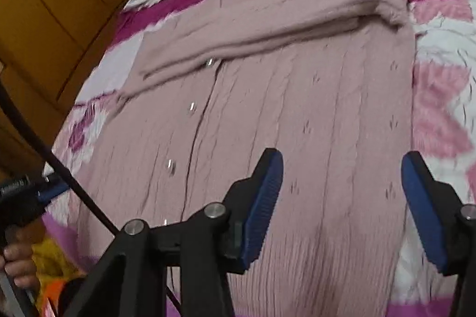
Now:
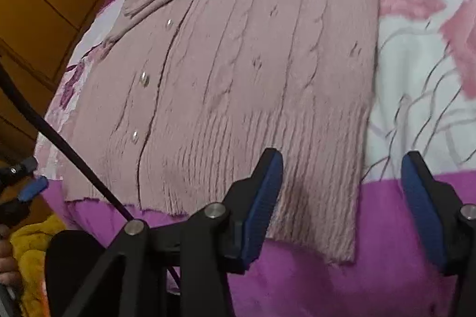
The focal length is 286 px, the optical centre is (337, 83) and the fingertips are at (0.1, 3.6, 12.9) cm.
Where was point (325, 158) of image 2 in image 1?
[361, 284]
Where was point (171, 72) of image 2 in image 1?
[200, 168]
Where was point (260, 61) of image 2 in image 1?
[297, 183]
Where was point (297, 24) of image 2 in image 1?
[332, 148]
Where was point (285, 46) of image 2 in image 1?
[321, 171]
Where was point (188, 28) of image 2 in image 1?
[214, 118]
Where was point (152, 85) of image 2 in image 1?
[179, 175]
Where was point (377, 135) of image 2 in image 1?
[405, 268]
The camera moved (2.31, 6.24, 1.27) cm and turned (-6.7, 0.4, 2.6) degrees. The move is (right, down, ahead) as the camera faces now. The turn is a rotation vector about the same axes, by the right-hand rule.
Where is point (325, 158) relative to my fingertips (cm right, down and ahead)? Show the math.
Same point in image 1: (361, 284)
Lens distortion: too large to triangulate
Depth by eye ≈ 13.4 cm
Right of the camera = (x − centre x) × depth ÷ focal length = (325 − 337) × 13.4 ÷ 286 = -0.6 cm
Down from the camera = (y − centre y) × depth ÷ focal length = (158 − 83) × 13.4 ÷ 286 = 3.5 cm
Offset = (right, down, depth) − fingertips = (-0.6, 3.5, 13.4) − (0.1, 3.6, 12.9) = (-0.7, -0.1, 0.5) cm
Between the fingers? yes
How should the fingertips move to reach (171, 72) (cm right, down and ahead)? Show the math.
Same point in image 1: (200, 168)
Lens distortion: too large to triangulate
Depth by eye ≈ 21.4 cm
Right of the camera ≈ -14.1 cm
Down from the camera ≈ -0.9 cm
Offset = (right, down, depth) − fingertips = (-14.1, -0.9, 21.4) − (0.1, 3.6, 12.9) = (-14.2, -4.5, 8.5) cm
Between the fingers? no
